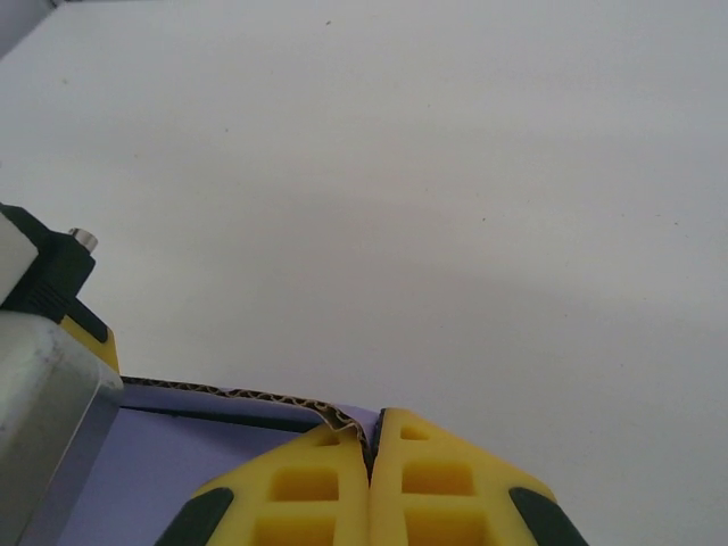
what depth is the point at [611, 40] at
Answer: 31.4 centimetres
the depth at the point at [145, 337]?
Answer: 27.3 centimetres
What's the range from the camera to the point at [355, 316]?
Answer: 24.8 centimetres
